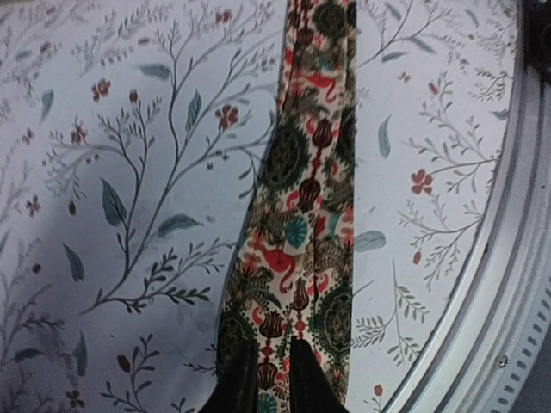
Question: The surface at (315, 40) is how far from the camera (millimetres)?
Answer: 180 mm

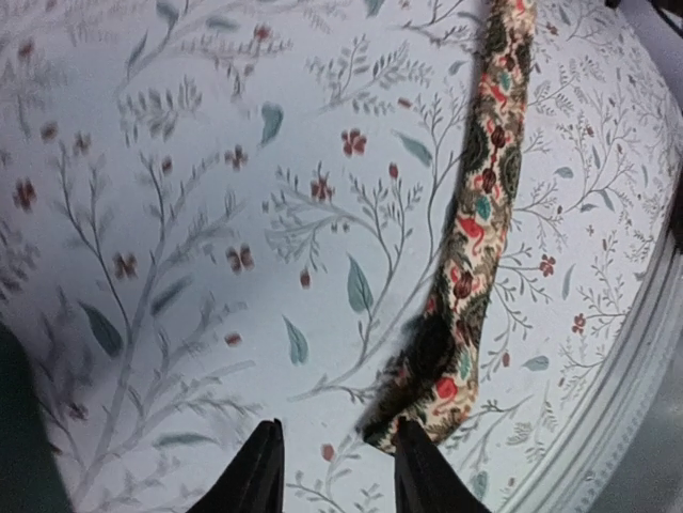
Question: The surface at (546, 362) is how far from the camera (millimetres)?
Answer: 235 mm

